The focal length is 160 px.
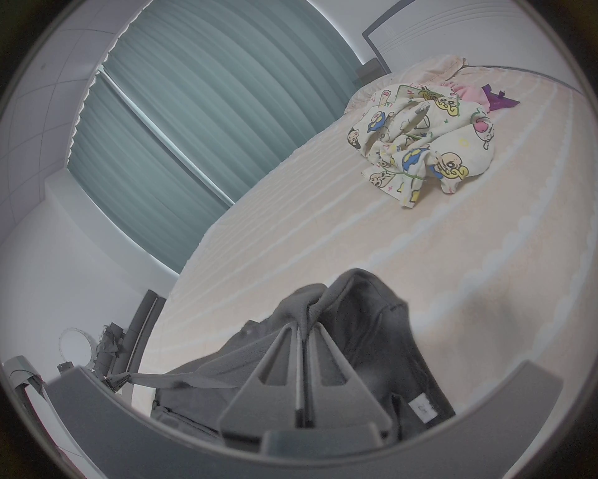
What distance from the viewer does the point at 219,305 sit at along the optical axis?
1.046ft

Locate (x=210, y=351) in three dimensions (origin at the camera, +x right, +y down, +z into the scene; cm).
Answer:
(-15.9, 20.2, 23.4)

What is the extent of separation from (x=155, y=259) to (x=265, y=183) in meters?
2.241

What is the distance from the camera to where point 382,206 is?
203 millimetres

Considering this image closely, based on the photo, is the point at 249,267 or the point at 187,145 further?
the point at 187,145

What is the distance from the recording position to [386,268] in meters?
0.148

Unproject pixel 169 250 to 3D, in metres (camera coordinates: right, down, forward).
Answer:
(-1.788, 0.149, 1.872)

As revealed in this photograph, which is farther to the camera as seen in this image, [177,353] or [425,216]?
[177,353]

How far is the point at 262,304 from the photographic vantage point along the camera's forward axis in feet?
0.765

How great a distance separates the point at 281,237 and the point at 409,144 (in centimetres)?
27.9

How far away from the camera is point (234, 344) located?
192 mm

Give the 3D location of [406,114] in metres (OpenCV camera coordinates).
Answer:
(0.175, -0.203, 0.191)

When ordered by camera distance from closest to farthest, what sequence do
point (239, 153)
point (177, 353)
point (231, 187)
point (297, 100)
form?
point (177, 353) < point (297, 100) < point (239, 153) < point (231, 187)

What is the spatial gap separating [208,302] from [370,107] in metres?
0.593

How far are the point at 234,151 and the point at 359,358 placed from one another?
1.609 m

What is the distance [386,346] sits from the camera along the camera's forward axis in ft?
0.318

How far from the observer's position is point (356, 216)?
8.85 inches

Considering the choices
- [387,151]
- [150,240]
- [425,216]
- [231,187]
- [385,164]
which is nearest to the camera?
[425,216]

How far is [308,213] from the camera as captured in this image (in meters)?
0.323

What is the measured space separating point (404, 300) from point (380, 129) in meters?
0.287

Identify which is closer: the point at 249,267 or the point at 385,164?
the point at 385,164

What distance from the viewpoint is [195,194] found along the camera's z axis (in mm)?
1486

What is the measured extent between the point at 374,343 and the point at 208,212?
1.889 metres
